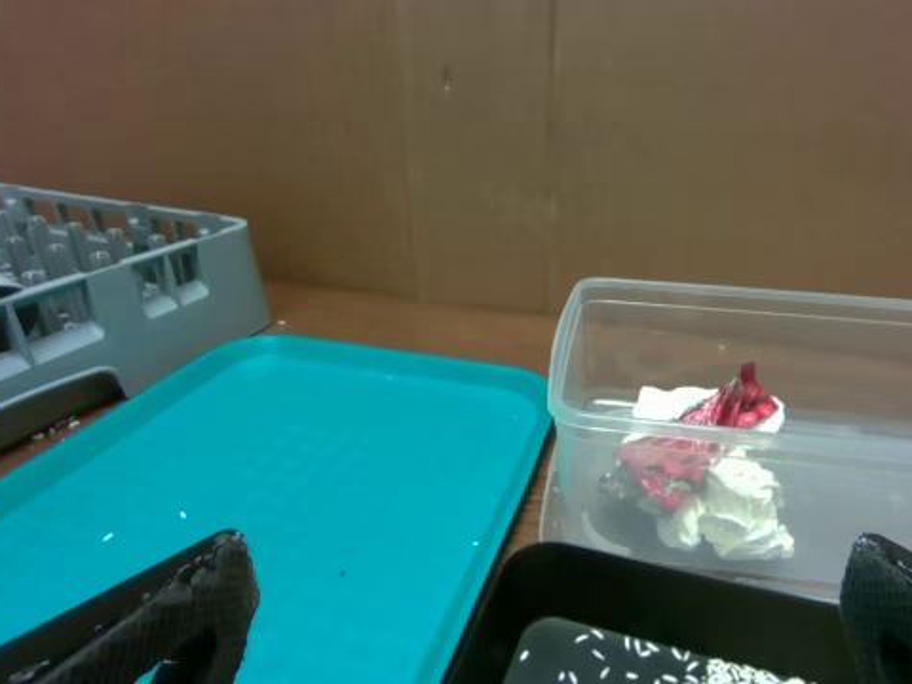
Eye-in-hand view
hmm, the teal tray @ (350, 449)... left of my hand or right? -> left
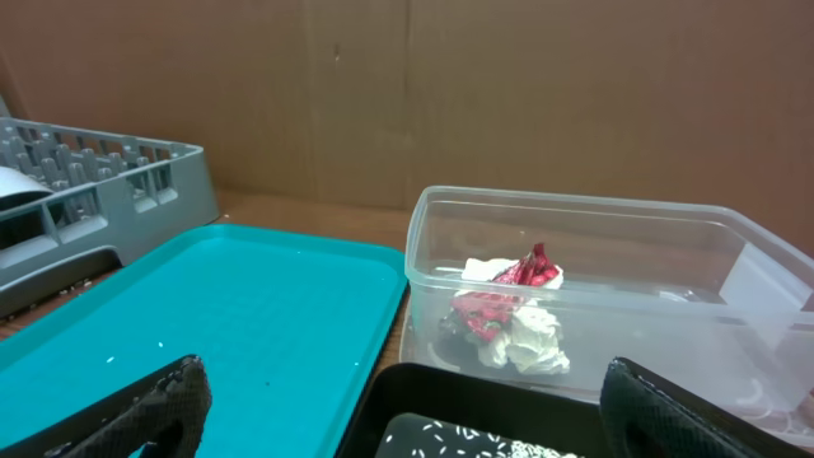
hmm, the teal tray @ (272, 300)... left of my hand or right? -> left
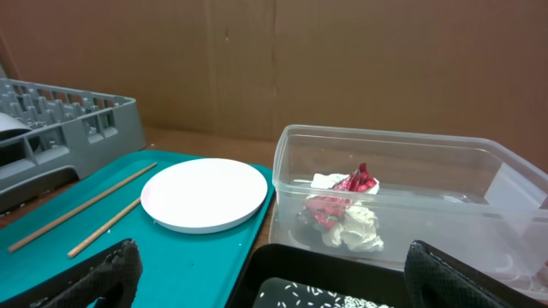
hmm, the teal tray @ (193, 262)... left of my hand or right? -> left
